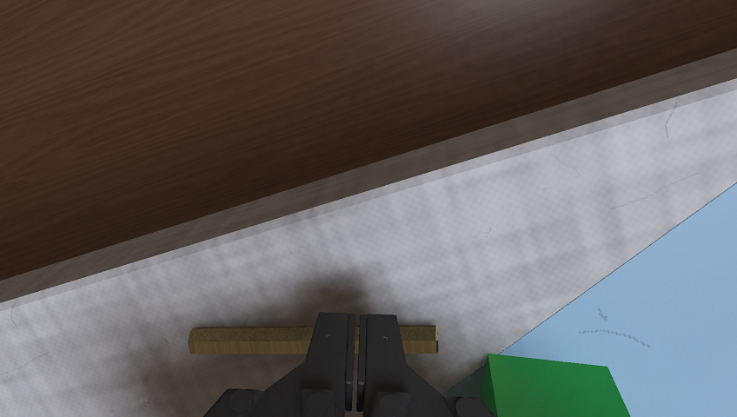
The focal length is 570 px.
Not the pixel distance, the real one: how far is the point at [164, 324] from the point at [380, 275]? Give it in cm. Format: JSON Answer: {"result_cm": 6.8}
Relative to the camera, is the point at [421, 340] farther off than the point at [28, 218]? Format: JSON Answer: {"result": false}
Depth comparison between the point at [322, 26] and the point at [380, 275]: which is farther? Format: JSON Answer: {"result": "point at [322, 26]"}
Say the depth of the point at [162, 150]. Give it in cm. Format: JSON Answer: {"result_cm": 108.6}
